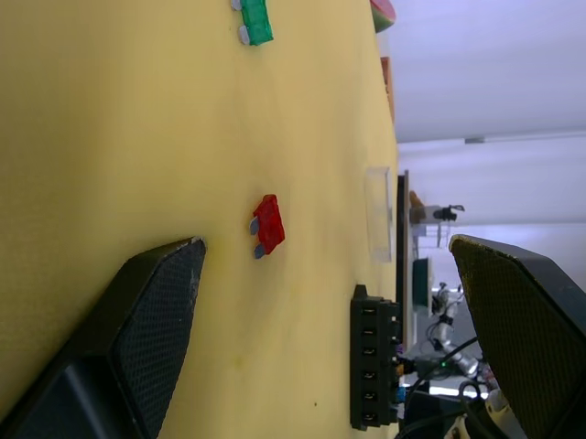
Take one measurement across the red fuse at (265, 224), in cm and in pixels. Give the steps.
Physical size ≈ 2.0 cm
Edge pixels: (262, 201), (270, 252)
Apparent size = √((270 − 262)² + (252 − 201)²) = 52 px
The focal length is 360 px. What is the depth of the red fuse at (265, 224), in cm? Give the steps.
Depth = focal length × physical size / apparent size = 360 × 2.0 / 52 = 13.8 cm
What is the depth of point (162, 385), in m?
0.069
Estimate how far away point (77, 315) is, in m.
0.063
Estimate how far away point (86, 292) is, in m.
0.065
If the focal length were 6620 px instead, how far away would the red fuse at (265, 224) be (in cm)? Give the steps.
Depth = focal length × physical size / apparent size = 6620 × 2.0 / 52 = 254.6 cm
